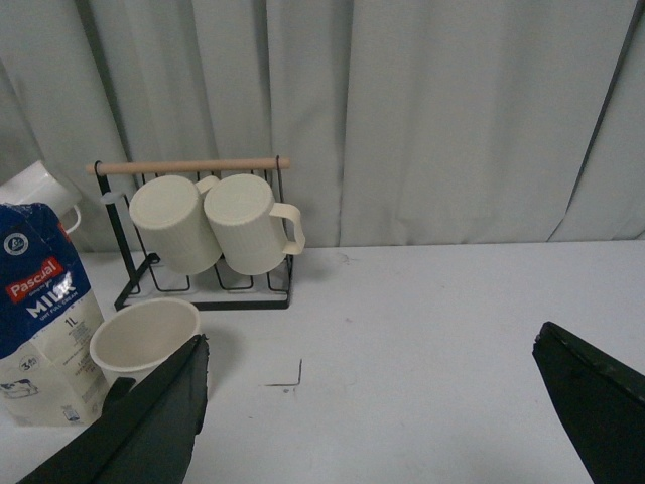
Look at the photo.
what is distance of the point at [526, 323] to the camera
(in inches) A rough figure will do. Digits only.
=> 19
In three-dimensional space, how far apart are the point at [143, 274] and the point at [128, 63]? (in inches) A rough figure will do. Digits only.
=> 11
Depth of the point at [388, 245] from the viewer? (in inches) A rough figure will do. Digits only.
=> 25
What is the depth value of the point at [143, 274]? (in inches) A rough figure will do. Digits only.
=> 22
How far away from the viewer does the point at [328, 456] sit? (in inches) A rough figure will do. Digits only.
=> 13
